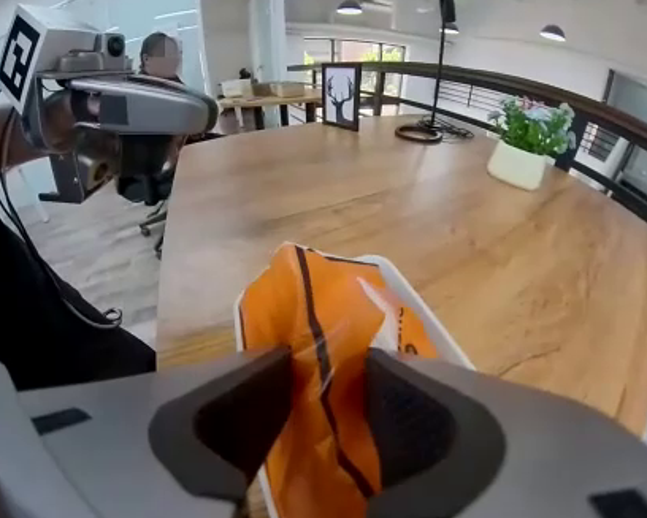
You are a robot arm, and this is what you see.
Say which is nearer to the lens: point 287,219 or the crumpled orange pack.
the crumpled orange pack
Verify: point 340,175 has smaller depth from the camera than point 302,8. Answer yes or no.
yes
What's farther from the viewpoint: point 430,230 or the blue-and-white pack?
no blue-and-white pack in view
